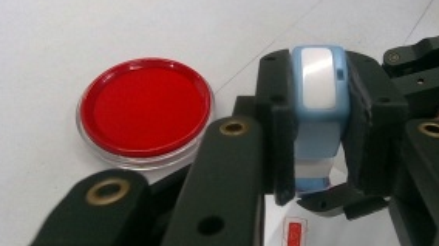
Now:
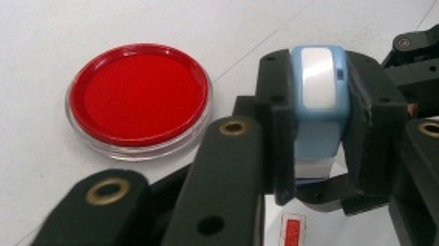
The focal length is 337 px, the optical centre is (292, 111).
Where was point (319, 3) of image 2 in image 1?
[314, 13]
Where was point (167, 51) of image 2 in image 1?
[172, 65]
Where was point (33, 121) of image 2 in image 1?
[45, 135]
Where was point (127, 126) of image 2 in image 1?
[135, 137]
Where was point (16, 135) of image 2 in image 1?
[30, 149]
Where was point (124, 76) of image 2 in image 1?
[131, 90]
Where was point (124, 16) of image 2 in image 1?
[128, 31]
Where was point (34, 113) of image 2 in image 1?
[46, 127]
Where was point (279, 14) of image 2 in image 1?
[276, 25]
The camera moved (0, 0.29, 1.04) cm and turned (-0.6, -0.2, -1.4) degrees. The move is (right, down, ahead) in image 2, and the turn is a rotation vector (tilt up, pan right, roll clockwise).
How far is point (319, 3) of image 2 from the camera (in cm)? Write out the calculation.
In image 1: (314, 13)
Lens distortion: small
Without the rotation = (314, 13) rotated by (0.6, 0.2, 1.4) degrees = (318, 10)
Shift in y = 10 - 3 = 7 px, too small to triangulate
Depth ≈ 30.8 cm
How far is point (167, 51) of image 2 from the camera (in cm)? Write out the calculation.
In image 1: (172, 65)
Lens distortion: small
Without the rotation = (172, 65) rotated by (0.6, 0.2, 1.4) degrees = (174, 59)
Shift in y = 59 - 51 = 8 px, too small to triangulate
Depth ≈ 21.5 cm
